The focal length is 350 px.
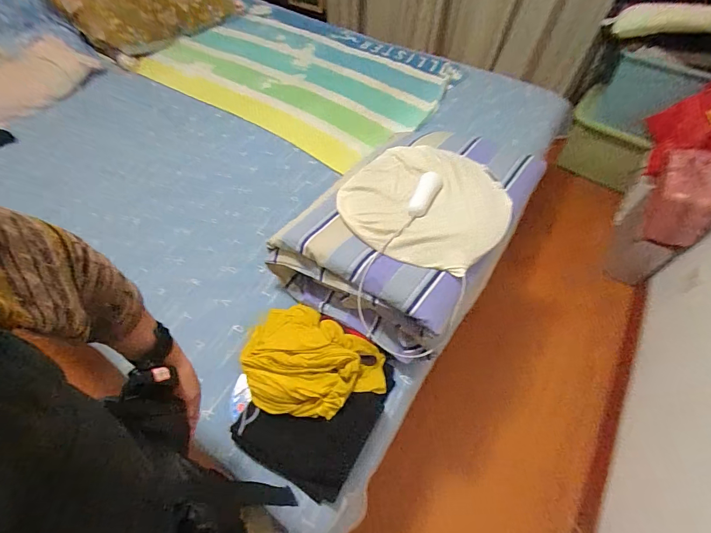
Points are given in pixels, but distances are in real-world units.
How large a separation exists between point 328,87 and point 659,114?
4.907 ft

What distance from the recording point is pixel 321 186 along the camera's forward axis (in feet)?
3.890

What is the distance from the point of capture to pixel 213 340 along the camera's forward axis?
2.869ft

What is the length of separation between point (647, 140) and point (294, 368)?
208.9 cm

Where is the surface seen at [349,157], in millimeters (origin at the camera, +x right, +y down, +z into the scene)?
(-22, -427, 1376)

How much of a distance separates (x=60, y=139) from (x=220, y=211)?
2.599 feet

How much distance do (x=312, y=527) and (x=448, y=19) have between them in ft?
7.981

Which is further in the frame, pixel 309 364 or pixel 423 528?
pixel 423 528

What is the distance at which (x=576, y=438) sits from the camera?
128.2 centimetres

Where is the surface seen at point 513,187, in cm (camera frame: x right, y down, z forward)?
(40.5, -20.4, 90.4)

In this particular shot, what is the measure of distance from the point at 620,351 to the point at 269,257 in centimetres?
142.0

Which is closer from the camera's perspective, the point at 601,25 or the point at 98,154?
the point at 98,154

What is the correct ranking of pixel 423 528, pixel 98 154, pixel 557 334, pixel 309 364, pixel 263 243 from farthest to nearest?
pixel 557 334 → pixel 98 154 → pixel 423 528 → pixel 263 243 → pixel 309 364

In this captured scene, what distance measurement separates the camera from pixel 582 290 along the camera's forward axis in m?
1.560

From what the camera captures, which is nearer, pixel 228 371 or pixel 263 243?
pixel 228 371

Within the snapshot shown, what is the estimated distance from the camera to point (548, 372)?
1447mm

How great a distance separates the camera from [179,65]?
1.668 meters

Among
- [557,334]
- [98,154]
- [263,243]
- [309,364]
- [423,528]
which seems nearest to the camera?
[309,364]

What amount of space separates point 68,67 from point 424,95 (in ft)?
4.972

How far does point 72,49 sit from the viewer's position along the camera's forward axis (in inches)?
59.34

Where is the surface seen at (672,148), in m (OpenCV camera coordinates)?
(1.382, -0.513, 1.533)

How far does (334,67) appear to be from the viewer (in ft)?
5.147

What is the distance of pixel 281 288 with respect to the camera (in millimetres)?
965
